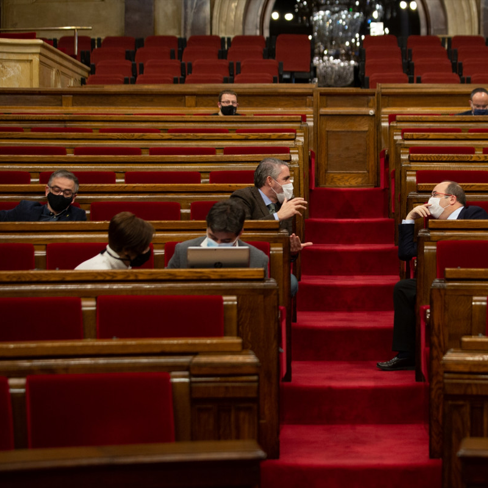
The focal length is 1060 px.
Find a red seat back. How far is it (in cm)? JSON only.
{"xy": [99, 409], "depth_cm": 422.5}
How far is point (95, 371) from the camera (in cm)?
428.3
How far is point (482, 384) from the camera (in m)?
4.33
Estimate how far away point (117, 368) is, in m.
4.29
